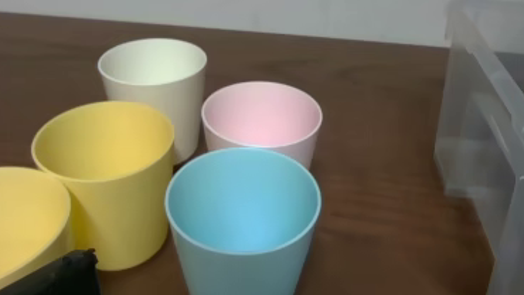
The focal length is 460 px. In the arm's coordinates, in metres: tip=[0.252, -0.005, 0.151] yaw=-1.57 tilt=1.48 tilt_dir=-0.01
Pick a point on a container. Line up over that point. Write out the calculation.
Container: pixel (516, 34)
Where the gripper would land: below the image
Offset right in the image ~ 0.171 m
Offset up in the image ~ 0.287 m
Image right, in the arm's axes = (cos(yaw), sin(yaw)) = (cos(-1.57), sin(-1.57)) = (0.001, -1.000)
Image up, in the arm's axes = (-sin(yaw), cos(yaw)) = (1.000, 0.001)
Move = offset right * image right + offset up * image up = 0.171 * (0.001, -1.000) + 0.287 * (1.000, 0.001) = (0.287, -0.171) m
Target = tip + move = (0.252, -0.005) + (0.287, -0.171) = (0.539, -0.176) m
Distance to move = sqrt(0.287**2 + (-0.171)**2) = 0.334 m
Lined up before moving (within 0.02 m)? 0.334 >= 0.02, so no
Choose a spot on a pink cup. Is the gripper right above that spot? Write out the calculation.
Pink cup: pixel (258, 114)
Where the gripper would land: below the image
Offset right in the image ~ -0.027 m
Offset up in the image ~ 0.220 m
Image right, in the arm's axes = (cos(yaw), sin(yaw)) = (cos(-1.57), sin(-1.57)) = (0.001, -1.000)
Image up, in the arm's axes = (-sin(yaw), cos(yaw)) = (1.000, 0.001)
Move = offset right * image right + offset up * image up = -0.027 * (0.001, -1.000) + 0.220 * (1.000, 0.001) = (0.220, 0.027) m
Target = tip + move = (0.252, -0.005) + (0.220, 0.027) = (0.472, 0.022) m
Distance to move = sqrt(0.220**2 + 0.027**2) = 0.222 m
Lined up (within 0.02 m)? 0.222 >= 0.02, so no
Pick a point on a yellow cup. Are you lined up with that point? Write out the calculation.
Yellow cup: pixel (101, 148)
Where the gripper would land: below the image
Offset right in the image ~ -0.124 m
Offset up in the image ~ 0.175 m
Image right, in the arm's axes = (cos(yaw), sin(yaw)) = (cos(-1.57), sin(-1.57)) = (0.001, -1.000)
Image up, in the arm's axes = (-sin(yaw), cos(yaw)) = (1.000, 0.001)
Move = offset right * image right + offset up * image up = -0.124 * (0.001, -1.000) + 0.175 * (1.000, 0.001) = (0.175, 0.124) m
Target = tip + move = (0.252, -0.005) + (0.175, 0.124) = (0.427, 0.119) m
Distance to move = sqrt(0.175**2 + 0.124**2) = 0.214 m
Lined up (within 0.02 m)? 0.214 >= 0.02, so no
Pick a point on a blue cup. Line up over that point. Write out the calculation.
Blue cup: pixel (242, 193)
Where the gripper would land: below the image
Offset right in the image ~ -0.028 m
Offset up in the image ~ 0.142 m
Image right, in the arm's axes = (cos(yaw), sin(yaw)) = (cos(-1.57), sin(-1.57)) = (0.001, -1.000)
Image up, in the arm's axes = (-sin(yaw), cos(yaw)) = (1.000, 0.001)
Move = offset right * image right + offset up * image up = -0.028 * (0.001, -1.000) + 0.142 * (1.000, 0.001) = (0.142, 0.028) m
Target = tip + move = (0.252, -0.005) + (0.142, 0.028) = (0.394, 0.023) m
Distance to move = sqrt(0.142**2 + 0.028**2) = 0.145 m
Lined up before moving (within 0.02 m)? 0.145 >= 0.02, so no
